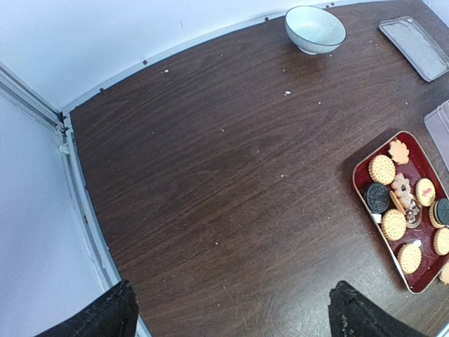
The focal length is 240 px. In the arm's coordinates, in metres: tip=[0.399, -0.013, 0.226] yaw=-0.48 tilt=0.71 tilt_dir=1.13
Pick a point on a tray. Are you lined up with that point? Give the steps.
Tray: at (418, 168)
Where the gripper would land, going straight down: (239, 261)
Offset right in the picture ≈ 0.317 m
Offset up in the picture ≈ 0.127 m
Picture right, in the arm's axes = (cos(yaw), sin(yaw)) = (cos(-0.48), sin(-0.48)) = (0.887, -0.462)
Picture up, in the arm's axes = (-sin(yaw), cos(yaw)) = (0.462, 0.887)
Move = offset right × picture right + offset up × picture up = 0.317 × (0.887, -0.462) + 0.127 × (0.462, 0.887) = (0.340, -0.034) m
Target = tip + move = (0.399, -0.013) + (0.340, -0.034) = (0.739, -0.047) m
Distance to move = √(0.340² + (-0.034)²) = 0.342 m
Lined up (within 0.02 m)? 0.342 ≥ 0.02, so no
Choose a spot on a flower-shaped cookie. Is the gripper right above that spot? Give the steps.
Flower-shaped cookie: at (401, 187)
Where the gripper would land, going straight down: (239, 261)
Offset right in the picture ≈ 0.264 m
Offset up in the picture ≈ 0.093 m
Picture right, in the arm's axes = (cos(yaw), sin(yaw)) = (cos(-0.48), sin(-0.48)) = (0.887, -0.462)
Picture up, in the arm's axes = (-sin(yaw), cos(yaw)) = (0.462, 0.887)
Move = offset right × picture right + offset up × picture up = 0.264 × (0.887, -0.462) + 0.093 × (0.462, 0.887) = (0.277, -0.039) m
Target = tip + move = (0.399, -0.013) + (0.277, -0.039) = (0.676, -0.052) m
Distance to move = √(0.277² + (-0.039)²) = 0.280 m
Lined up (within 0.02 m)? 0.280 ≥ 0.02, so no
